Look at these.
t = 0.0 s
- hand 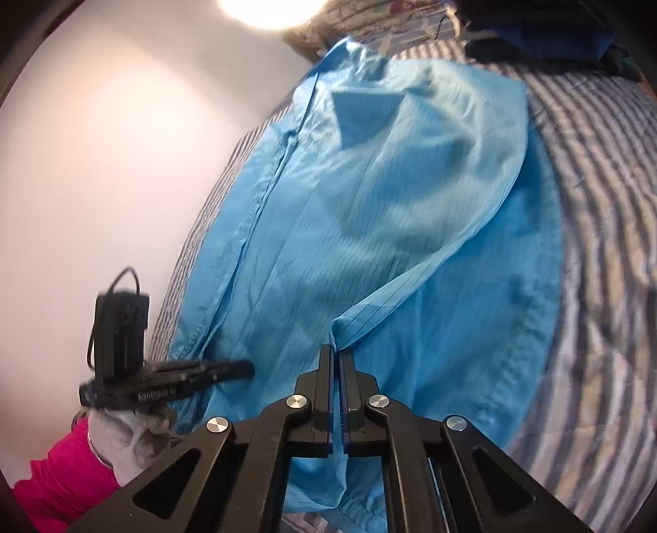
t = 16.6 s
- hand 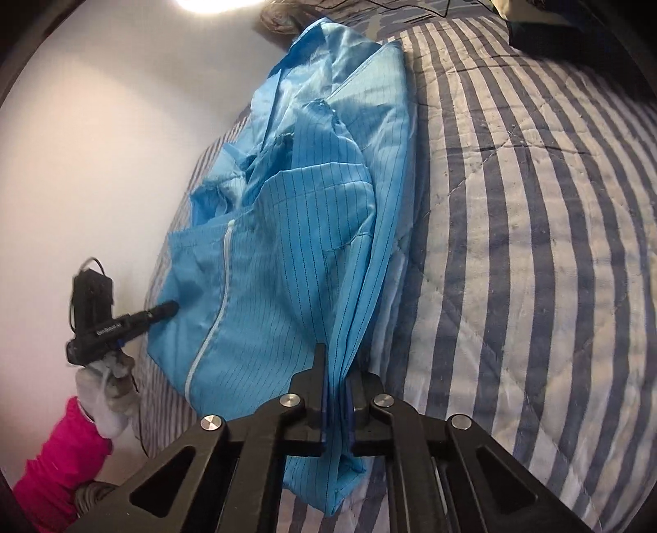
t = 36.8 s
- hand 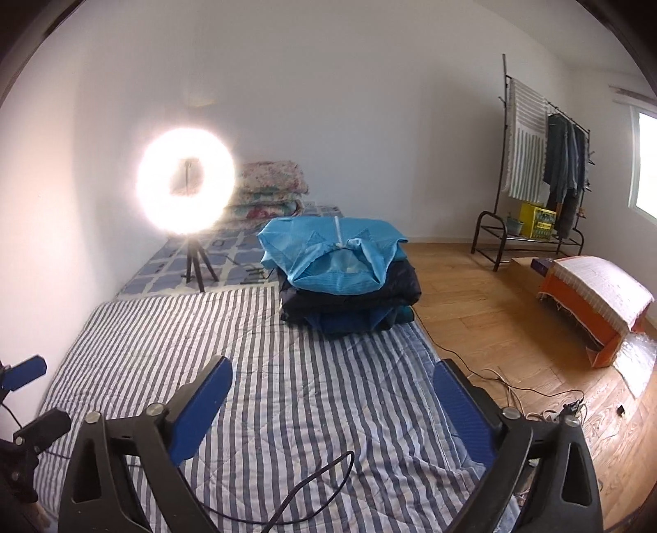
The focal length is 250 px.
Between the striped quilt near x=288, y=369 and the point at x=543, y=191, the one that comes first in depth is the striped quilt near x=288, y=369.
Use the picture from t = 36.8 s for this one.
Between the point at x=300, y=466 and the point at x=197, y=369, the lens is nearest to the point at x=300, y=466.
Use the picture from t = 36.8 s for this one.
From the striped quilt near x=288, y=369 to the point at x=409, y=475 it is 0.284 metres.
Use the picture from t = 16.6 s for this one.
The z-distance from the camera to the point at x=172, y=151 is 0.508 metres.
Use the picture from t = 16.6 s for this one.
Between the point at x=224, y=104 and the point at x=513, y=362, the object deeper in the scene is the point at x=224, y=104.
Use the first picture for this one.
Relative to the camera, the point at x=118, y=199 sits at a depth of 0.468 metres.
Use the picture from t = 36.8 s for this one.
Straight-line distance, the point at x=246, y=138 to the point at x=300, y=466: 1.688 metres.
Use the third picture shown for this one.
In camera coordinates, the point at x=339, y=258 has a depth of 0.412 metres.
